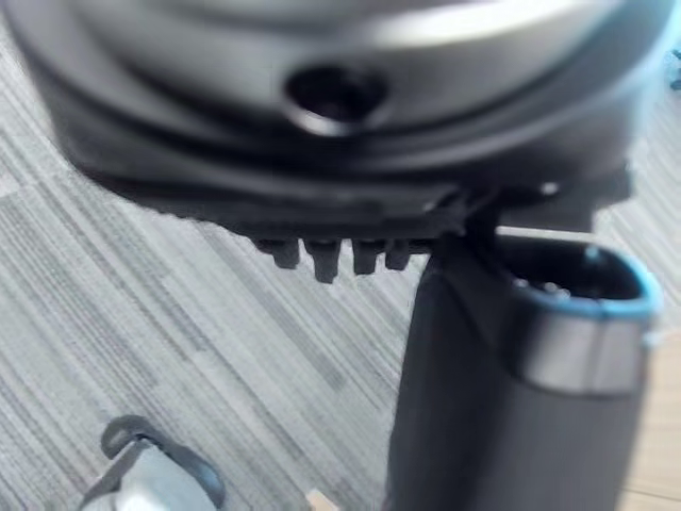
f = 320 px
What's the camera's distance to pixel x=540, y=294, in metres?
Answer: Approximately 0.044 metres.
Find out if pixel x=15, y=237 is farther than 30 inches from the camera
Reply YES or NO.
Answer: NO.
